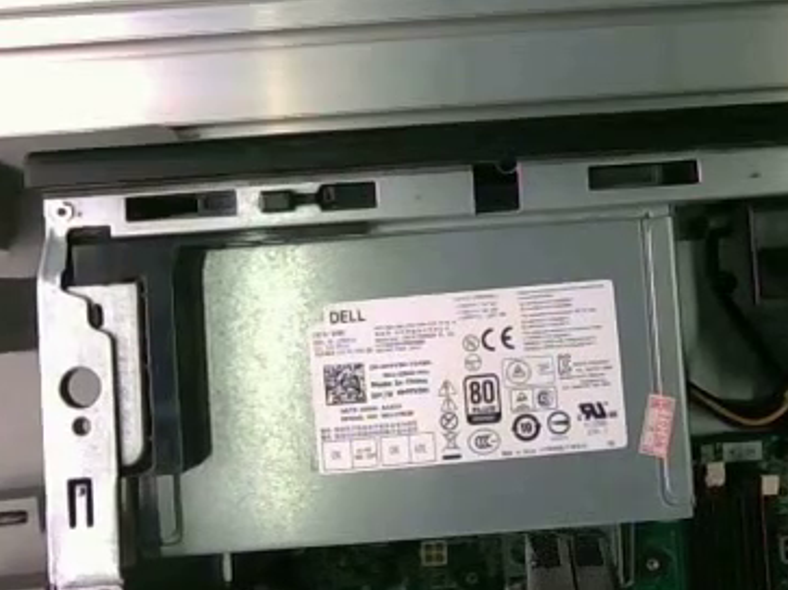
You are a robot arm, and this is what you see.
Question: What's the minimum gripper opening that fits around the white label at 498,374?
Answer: 42 mm

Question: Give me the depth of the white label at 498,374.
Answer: 215 mm

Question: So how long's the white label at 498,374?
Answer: 77 mm

